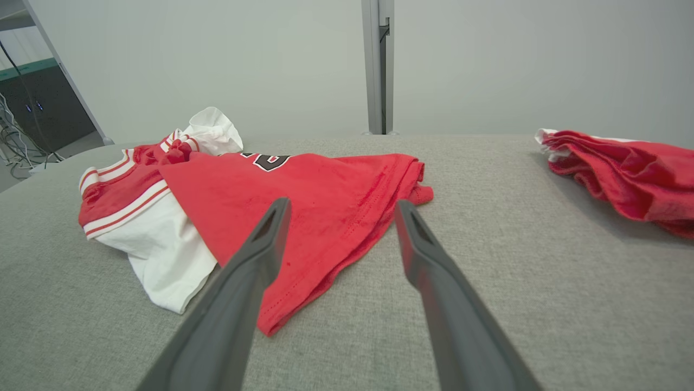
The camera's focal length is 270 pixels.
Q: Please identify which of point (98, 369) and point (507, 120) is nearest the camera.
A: point (98, 369)
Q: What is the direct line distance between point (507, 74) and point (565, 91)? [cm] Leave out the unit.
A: 13.2
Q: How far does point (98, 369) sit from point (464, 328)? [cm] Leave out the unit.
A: 22.0
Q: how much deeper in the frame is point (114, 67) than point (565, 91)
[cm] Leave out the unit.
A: 21.1
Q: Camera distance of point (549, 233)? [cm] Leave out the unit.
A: 20.3
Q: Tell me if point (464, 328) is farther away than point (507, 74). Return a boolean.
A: False
